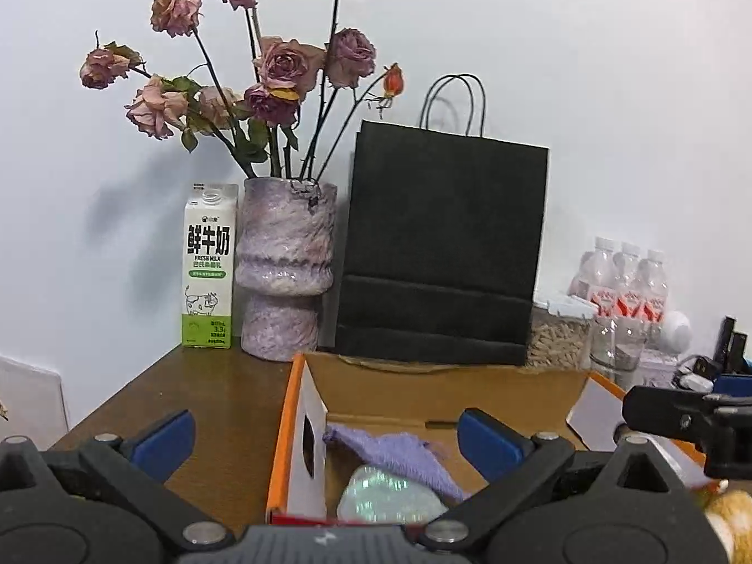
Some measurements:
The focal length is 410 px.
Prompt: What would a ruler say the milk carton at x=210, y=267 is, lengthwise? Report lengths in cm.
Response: 23.9 centimeters

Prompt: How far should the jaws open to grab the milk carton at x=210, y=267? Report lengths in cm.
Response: 7.5 centimeters

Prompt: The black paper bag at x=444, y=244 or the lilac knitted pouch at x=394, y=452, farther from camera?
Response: the black paper bag

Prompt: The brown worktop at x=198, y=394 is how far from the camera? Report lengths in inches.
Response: 17.4 inches

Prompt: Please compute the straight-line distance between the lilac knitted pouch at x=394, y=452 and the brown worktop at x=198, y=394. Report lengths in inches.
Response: 9.0 inches

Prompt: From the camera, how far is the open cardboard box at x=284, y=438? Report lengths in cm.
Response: 24.1 centimeters

